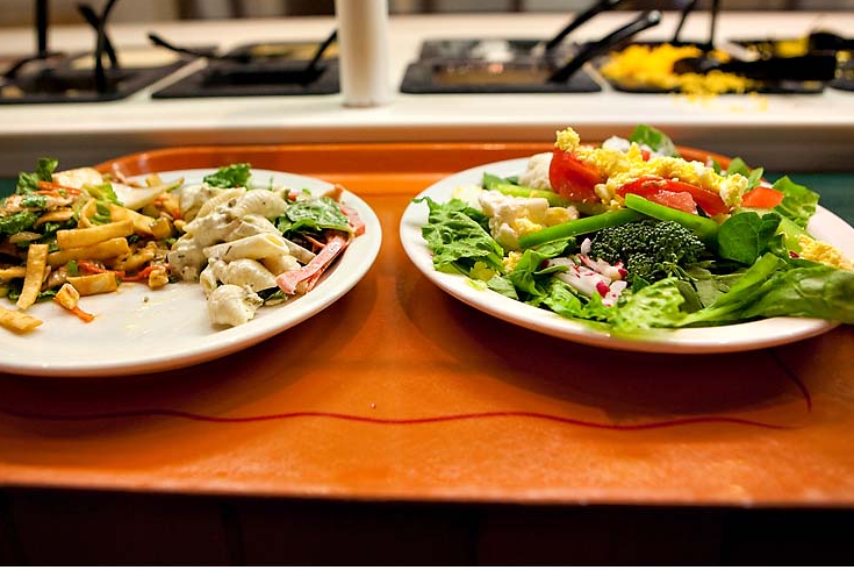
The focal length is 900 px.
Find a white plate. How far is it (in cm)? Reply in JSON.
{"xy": [607, 340], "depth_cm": 43.1}
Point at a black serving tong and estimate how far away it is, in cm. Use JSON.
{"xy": [256, 71], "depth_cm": 95.0}
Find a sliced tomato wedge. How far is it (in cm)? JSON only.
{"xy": [675, 187], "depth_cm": 52.1}
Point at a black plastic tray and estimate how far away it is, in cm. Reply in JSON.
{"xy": [61, 91], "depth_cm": 92.1}
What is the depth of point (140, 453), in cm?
41.3
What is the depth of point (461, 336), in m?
0.497
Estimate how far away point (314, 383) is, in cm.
46.1
